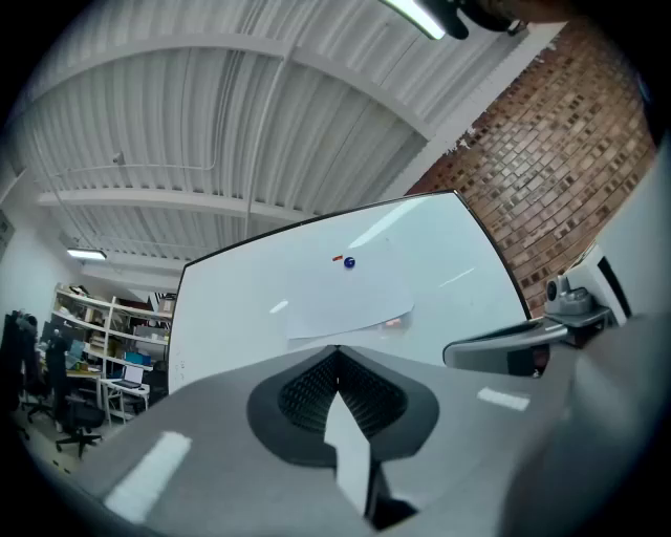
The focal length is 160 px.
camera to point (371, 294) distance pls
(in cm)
Roughly 36.2 centimetres.
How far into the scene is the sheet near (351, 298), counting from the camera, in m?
Roughly 0.369 metres.
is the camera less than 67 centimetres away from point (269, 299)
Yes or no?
Yes.
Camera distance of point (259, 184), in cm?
Roughly 164.1 centimetres.
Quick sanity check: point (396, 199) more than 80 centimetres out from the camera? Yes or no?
No.
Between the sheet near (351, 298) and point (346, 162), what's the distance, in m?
Roughly 1.709 metres.
